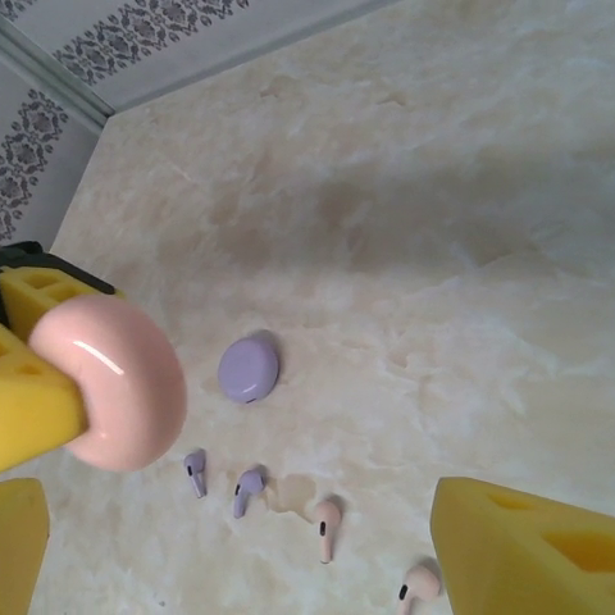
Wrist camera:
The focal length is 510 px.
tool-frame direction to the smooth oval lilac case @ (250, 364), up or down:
down
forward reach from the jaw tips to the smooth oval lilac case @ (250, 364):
24.2 centimeters
